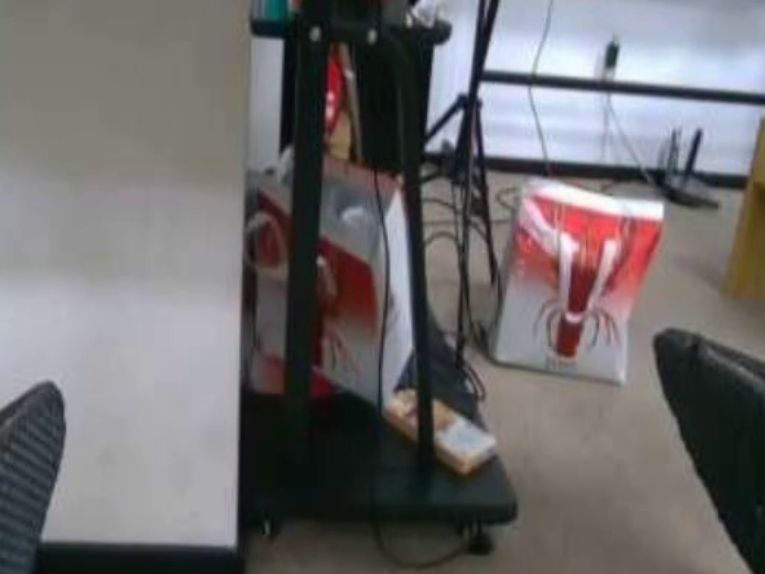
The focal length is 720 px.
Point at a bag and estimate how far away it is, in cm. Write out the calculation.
Pixel: (582, 247)
Edge pixels: (504, 267), (637, 292)
Size in the image = sqrt((637 - 504)**2 + (292 - 267)**2) = 135 px
Physical size ~ 26.8 cm
Distance = focal length * physical size / size in the image = 720 * 26.8 / 135 = 142.9 cm
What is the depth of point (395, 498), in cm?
105.2
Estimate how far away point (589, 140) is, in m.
2.92
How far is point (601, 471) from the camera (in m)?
1.28
